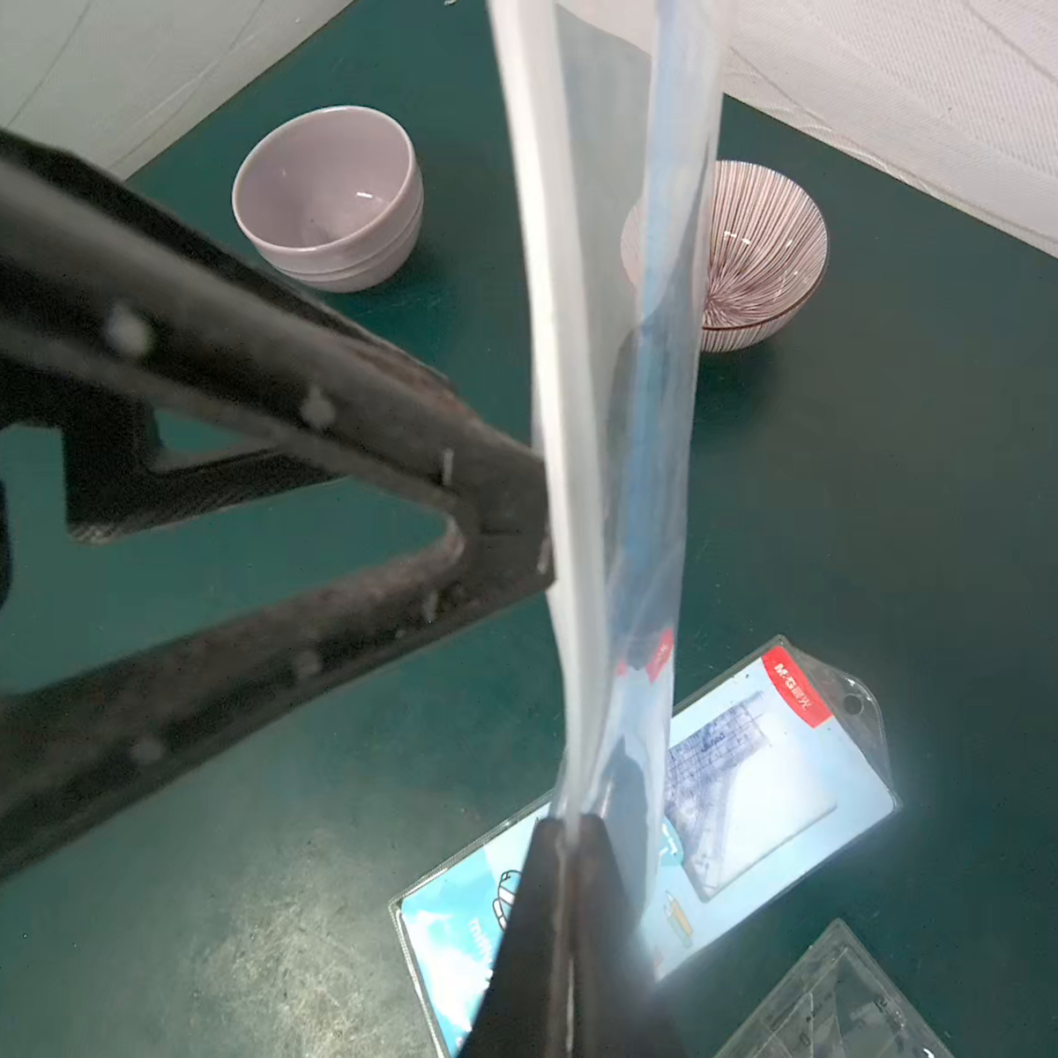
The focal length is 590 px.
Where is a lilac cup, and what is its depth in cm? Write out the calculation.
Position in the image: (336, 197)
Edge pixels: (301, 115), (360, 290)
Apparent size = √((360 - 301)² + (290 - 115)²) = 185 px
Real size ≈ 12.8 cm
Depth = focal length × real size / apparent size = 590 × 12.8 / 185 = 40.8 cm
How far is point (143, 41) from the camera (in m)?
0.471
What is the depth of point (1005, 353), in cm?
35.8
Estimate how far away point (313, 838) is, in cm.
29.1
